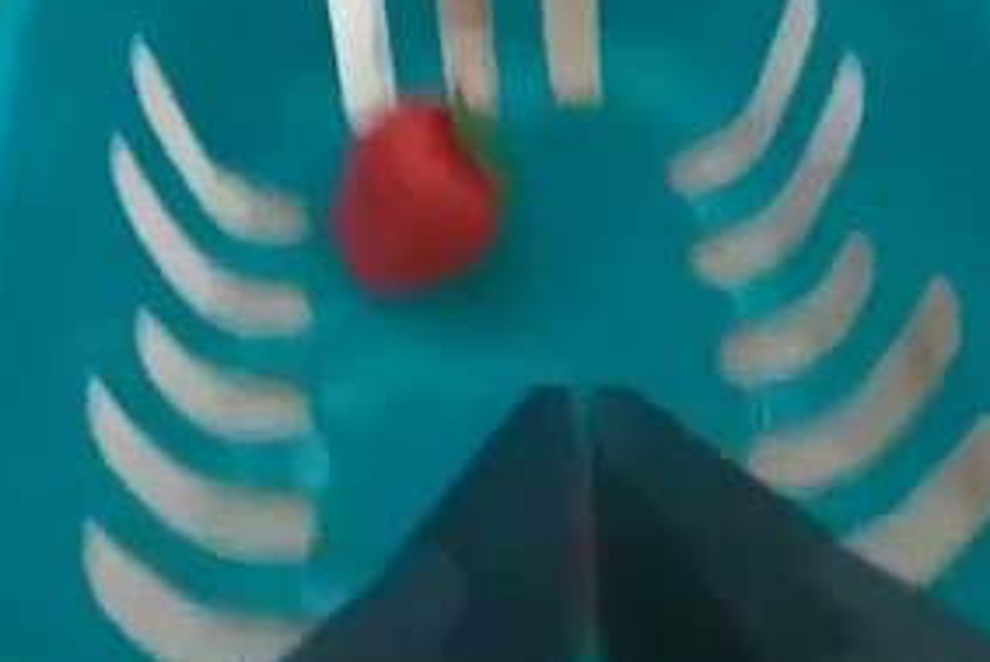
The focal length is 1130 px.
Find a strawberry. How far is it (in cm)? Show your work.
Position in the image: (421, 201)
Endpoints: (418, 99), (418, 288)
Apparent size = 288 − 99 = 189 px
Real size ≈ 4.3 cm
Depth = focal length × real size ÷ apparent size = 1130 × 4.3 ÷ 189 = 25.7 cm
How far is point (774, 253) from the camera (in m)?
0.26
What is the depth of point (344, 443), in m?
0.24
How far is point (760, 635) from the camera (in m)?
0.06
